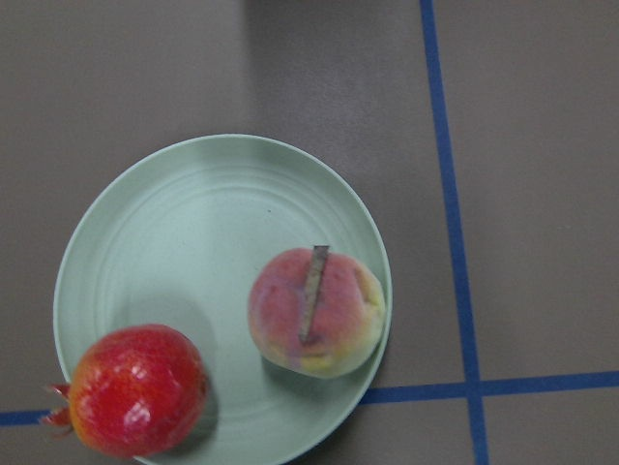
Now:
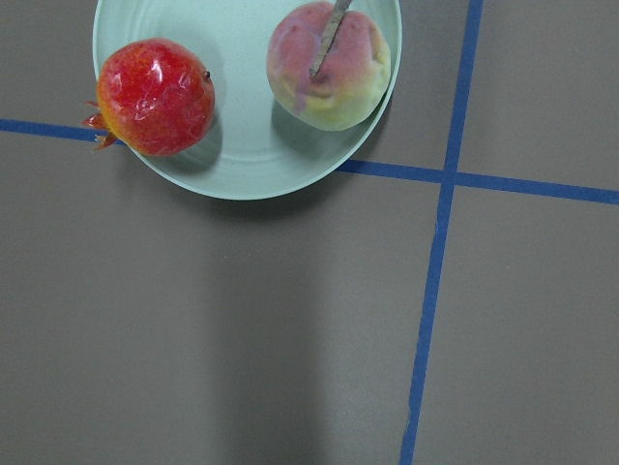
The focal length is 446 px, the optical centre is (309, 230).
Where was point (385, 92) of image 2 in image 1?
[384, 323]
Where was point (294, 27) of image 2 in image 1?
[273, 287]
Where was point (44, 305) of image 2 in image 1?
out of view
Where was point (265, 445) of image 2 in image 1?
out of view
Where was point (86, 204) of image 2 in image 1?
out of view
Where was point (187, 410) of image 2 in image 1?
out of view
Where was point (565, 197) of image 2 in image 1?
[608, 386]
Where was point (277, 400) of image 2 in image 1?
out of view
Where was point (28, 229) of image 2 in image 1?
out of view
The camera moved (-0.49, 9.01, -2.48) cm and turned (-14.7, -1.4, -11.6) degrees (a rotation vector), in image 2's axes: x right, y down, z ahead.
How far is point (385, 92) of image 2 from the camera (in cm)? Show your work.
In image 1: (384, 323)
Lens distortion: small
With the camera's turn undone = (384, 323) rotated by (14.7, 1.4, 11.6) degrees = (385, 222)
Parallax in y = 222 - 92 = 130 px
Pixels from centre = 222 - 230 = -8 px
Depth = (focal length * move down - pixels from centre * move ahead) / parallax = (446 * 9.01 - (-8) * (-2.48)) / 130 = (4018.46 - 19.84) / 130 = 3998.62 / 130 = 30.8 cm
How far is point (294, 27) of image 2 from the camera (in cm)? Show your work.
In image 1: (273, 287)
Lens distortion: small
With the camera's turn undone = (273, 287) rotated by (14.7, 1.4, 11.6) degrees = (285, 165)
Parallax in y = 165 - 27 = 138 px
Pixels from centre = 165 - 230 = -65 px
Depth = (focal length * move down - pixels from centre * move ahead) / parallax = (446 * 9.01 - (-65) * (-2.48)) / 138 = (4018.46 - 161.2) / 138 = 3857.26 / 138 = 28.0 cm
